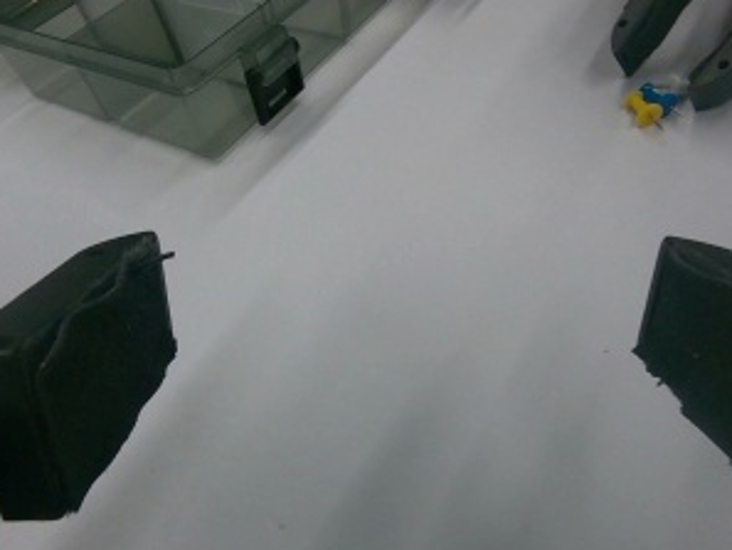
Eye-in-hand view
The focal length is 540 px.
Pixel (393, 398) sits 14.6 cm from the camera.
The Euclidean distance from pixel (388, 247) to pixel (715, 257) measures 10.7 cm.
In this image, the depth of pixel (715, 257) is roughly 8.2 cm.
